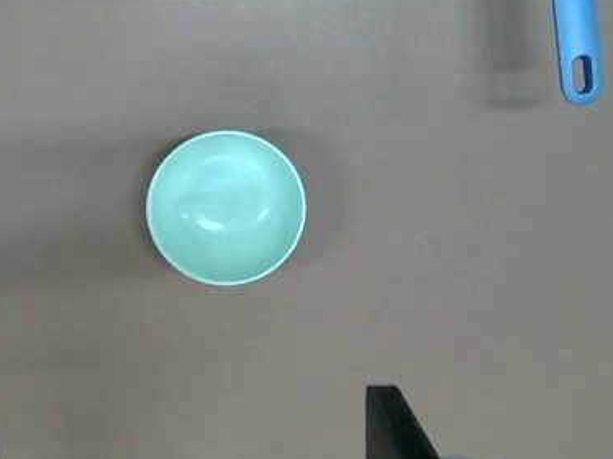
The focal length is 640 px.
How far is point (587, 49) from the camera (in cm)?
48.0
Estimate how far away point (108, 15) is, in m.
0.558
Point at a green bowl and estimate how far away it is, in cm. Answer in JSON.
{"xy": [225, 210], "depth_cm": 58.7}
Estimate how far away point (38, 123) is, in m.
0.576
